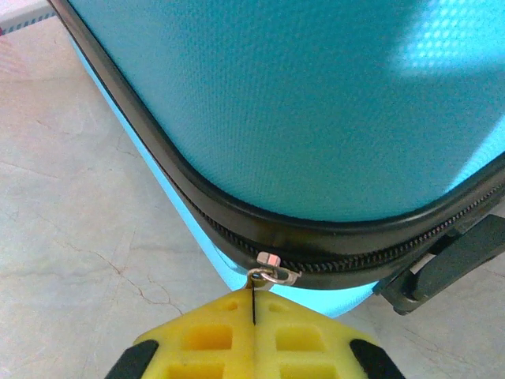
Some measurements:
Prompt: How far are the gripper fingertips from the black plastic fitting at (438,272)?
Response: 0.067 meters

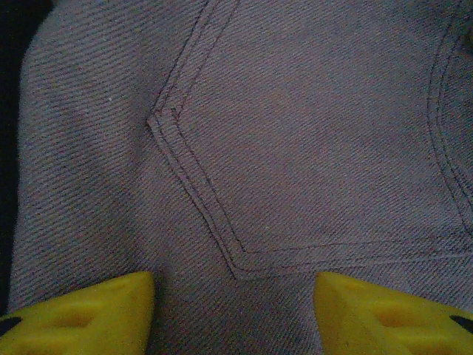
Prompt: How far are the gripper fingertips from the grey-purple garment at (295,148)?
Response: 0.057 meters

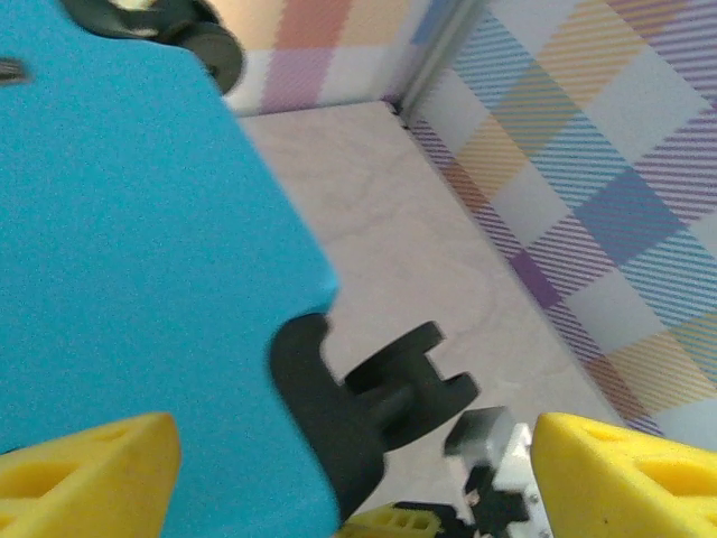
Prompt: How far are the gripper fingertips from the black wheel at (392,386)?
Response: 0.099 meters

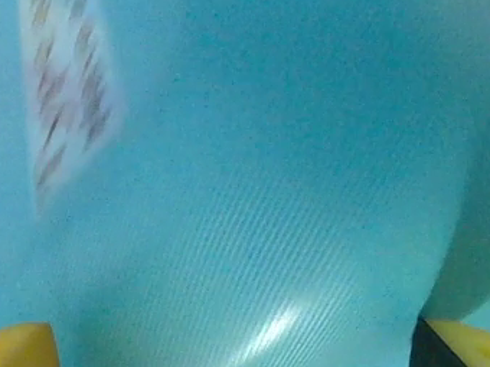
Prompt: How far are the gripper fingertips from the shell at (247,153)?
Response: 0.033 meters

